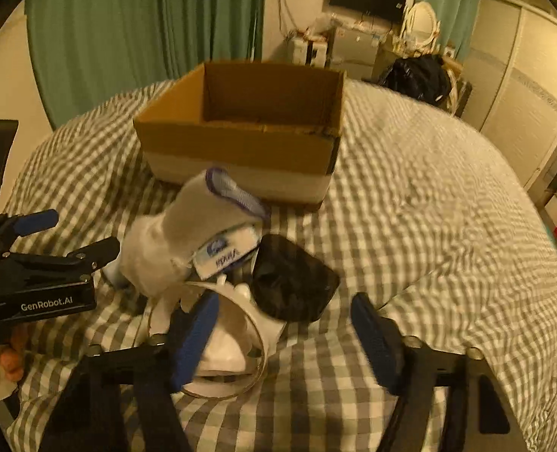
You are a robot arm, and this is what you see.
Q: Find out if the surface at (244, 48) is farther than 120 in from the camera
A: no
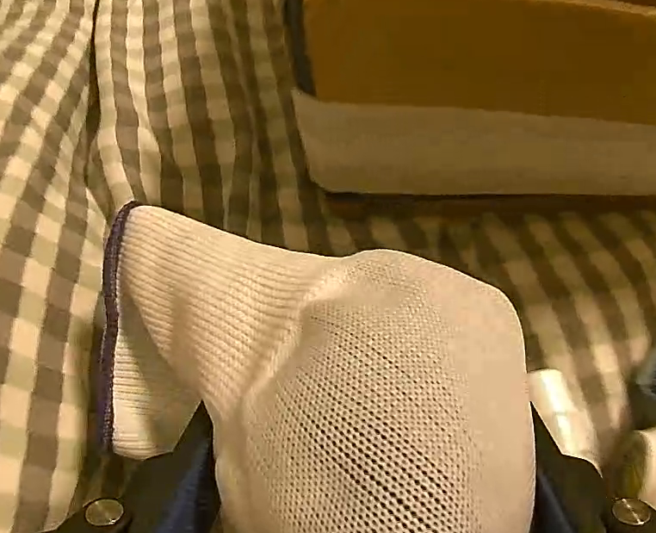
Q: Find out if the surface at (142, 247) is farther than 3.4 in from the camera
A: yes
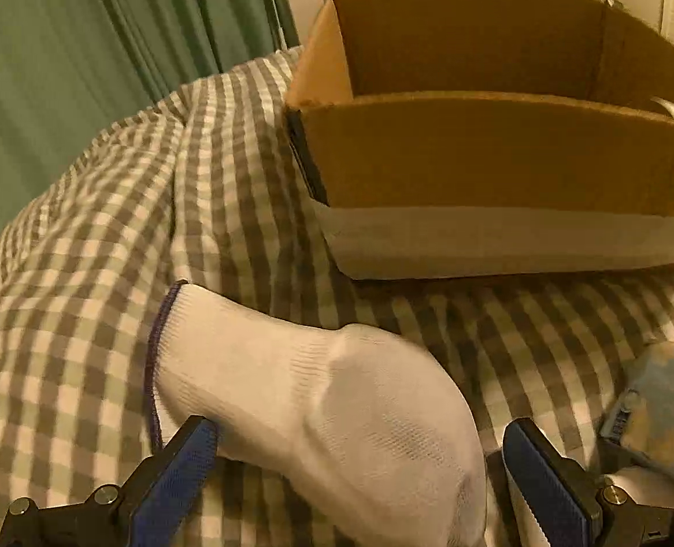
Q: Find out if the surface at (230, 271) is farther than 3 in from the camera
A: yes
